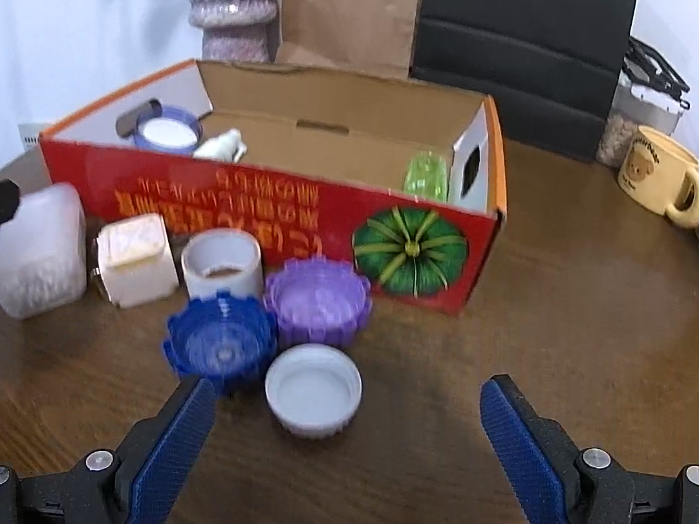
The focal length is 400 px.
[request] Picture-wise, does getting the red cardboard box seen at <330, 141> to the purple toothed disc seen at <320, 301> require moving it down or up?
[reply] down
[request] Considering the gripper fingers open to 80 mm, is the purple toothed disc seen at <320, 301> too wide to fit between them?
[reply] no
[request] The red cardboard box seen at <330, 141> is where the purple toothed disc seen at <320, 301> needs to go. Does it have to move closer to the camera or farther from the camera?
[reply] farther
